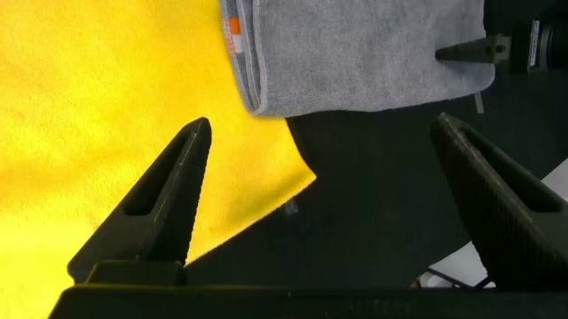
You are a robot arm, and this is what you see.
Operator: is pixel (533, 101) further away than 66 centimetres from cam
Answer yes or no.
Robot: no
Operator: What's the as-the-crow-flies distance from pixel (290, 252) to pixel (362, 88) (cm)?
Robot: 18.5 centimetres
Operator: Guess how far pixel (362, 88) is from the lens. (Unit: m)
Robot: 0.301 metres
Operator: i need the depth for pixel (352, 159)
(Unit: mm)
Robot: 312 millimetres
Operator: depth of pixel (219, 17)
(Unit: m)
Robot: 0.241 metres
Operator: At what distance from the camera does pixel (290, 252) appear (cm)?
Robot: 28.2 centimetres
